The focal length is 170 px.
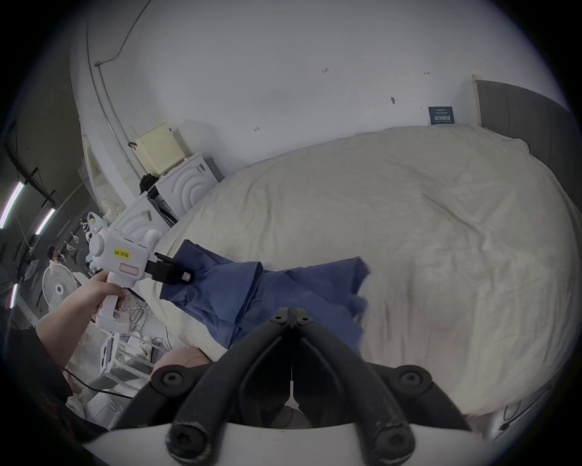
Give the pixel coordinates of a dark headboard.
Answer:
(520, 120)

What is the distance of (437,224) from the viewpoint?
10.01 inches

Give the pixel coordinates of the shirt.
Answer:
(298,283)

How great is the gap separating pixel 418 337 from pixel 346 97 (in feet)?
3.771

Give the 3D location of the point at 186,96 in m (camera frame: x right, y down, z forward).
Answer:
(-0.936, -1.219, 1.028)

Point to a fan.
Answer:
(58, 286)

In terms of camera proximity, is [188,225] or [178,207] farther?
[178,207]

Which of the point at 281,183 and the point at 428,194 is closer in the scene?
the point at 428,194

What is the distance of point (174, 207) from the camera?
3.719 feet

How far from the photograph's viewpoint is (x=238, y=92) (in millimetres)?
939

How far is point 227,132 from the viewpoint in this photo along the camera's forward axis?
4.014 feet

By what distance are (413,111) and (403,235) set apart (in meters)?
0.973

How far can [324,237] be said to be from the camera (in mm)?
370

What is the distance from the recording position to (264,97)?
93.5 cm

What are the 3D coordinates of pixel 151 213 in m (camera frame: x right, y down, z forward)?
(-1.008, -0.144, 0.979)

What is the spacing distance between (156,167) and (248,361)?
1756 millimetres

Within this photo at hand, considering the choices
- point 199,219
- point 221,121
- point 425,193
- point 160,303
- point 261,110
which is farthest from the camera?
point 221,121

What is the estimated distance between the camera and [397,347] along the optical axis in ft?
0.550

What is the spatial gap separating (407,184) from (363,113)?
762 mm

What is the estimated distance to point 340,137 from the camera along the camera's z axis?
3.231 ft
